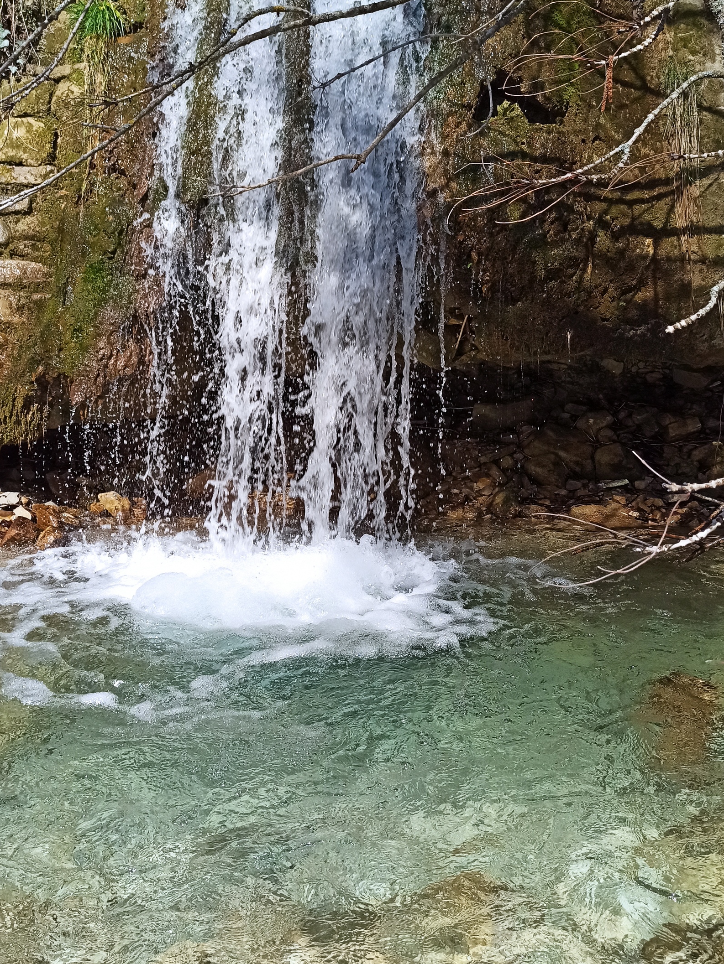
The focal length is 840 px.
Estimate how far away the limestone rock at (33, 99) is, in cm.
537.9
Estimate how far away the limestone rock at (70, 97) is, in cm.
536.7
